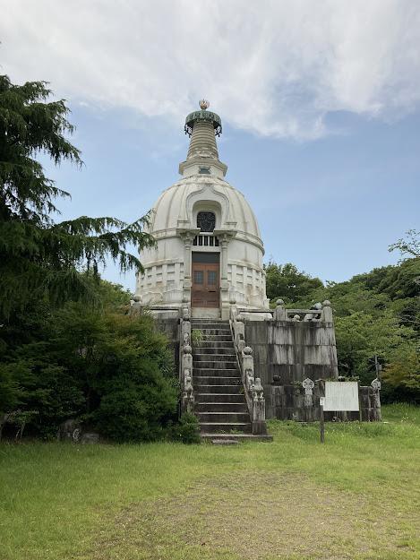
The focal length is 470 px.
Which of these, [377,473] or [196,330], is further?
[196,330]

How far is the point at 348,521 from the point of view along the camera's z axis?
6047 millimetres

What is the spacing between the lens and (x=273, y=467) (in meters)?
9.09

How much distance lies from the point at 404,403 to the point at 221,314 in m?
10.2

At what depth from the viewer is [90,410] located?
39.7ft

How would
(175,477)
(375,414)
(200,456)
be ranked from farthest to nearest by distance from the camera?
(375,414)
(200,456)
(175,477)

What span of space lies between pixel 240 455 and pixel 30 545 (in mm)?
5685

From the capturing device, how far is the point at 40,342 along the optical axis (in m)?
11.1

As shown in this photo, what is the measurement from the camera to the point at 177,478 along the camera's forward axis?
805 cm

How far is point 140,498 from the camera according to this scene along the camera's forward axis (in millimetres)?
6801

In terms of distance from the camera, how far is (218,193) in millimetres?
21891

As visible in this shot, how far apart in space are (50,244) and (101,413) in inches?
177

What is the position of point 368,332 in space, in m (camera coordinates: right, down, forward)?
(7.36, 2.45, 21.64)

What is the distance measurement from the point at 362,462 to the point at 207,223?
572 inches

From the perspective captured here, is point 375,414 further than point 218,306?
No

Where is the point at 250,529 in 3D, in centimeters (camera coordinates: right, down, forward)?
(50, 307, 575)

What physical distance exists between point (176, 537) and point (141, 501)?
4.69ft

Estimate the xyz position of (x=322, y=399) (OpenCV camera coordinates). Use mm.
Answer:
(2998, 3165, 12383)

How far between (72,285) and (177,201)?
13.5 metres

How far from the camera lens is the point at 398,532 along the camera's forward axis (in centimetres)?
564

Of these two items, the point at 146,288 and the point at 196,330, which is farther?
the point at 146,288

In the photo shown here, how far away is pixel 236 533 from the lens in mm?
5582

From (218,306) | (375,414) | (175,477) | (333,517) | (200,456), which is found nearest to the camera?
(333,517)
